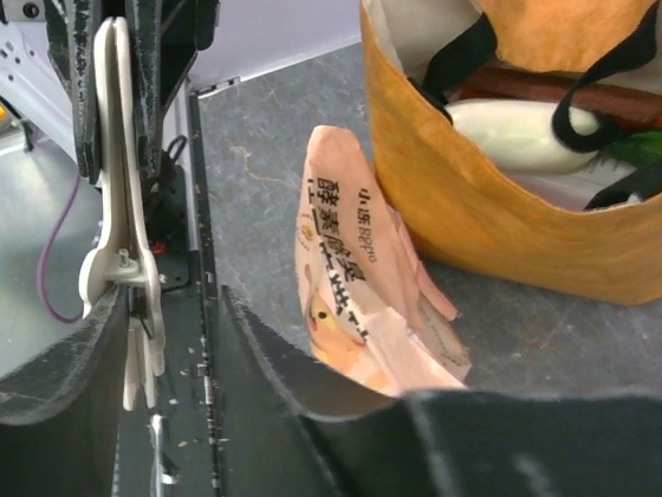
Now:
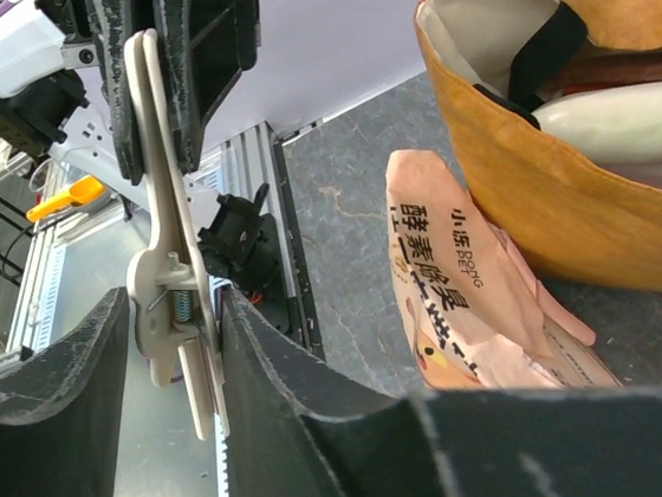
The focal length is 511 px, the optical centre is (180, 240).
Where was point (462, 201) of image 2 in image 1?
[369, 182]
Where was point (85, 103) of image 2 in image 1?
[5, 18]
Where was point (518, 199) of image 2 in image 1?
[419, 188]
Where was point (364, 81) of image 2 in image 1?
[284, 46]
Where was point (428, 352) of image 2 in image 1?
[321, 315]
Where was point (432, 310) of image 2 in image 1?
[335, 280]
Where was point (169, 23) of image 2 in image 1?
moved
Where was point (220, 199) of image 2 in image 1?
hidden
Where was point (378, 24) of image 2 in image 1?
out of view
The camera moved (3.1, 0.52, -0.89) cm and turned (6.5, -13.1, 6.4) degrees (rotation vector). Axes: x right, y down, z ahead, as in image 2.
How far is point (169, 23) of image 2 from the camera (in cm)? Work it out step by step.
Same point in image 1: it moved, so can't triangulate
Depth by eye ≈ 13.9 cm
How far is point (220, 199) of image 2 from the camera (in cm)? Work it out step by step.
Same point in image 1: hidden, so can't triangulate
Depth by eye ≈ 59.4 cm
